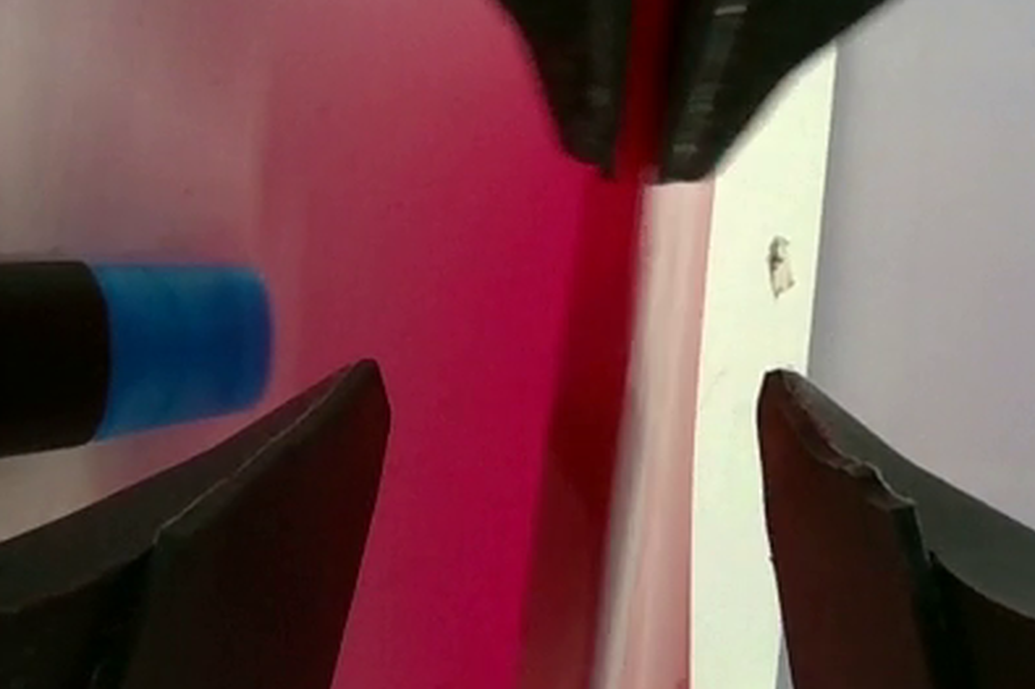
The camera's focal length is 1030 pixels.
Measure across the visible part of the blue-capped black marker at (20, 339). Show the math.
Real size ≈ 2.6 cm
Edges: (18, 263), (23, 451)
Size in pixels = √((23 - 18)² + (451 - 263)²) = 188 px
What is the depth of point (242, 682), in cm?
9.2
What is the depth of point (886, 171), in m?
0.486
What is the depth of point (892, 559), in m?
0.080
